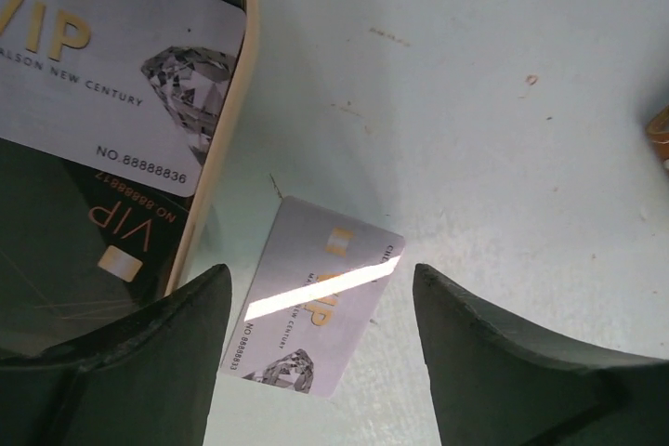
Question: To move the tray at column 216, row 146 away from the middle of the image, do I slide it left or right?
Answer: left

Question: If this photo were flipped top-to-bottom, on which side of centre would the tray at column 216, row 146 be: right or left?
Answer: left

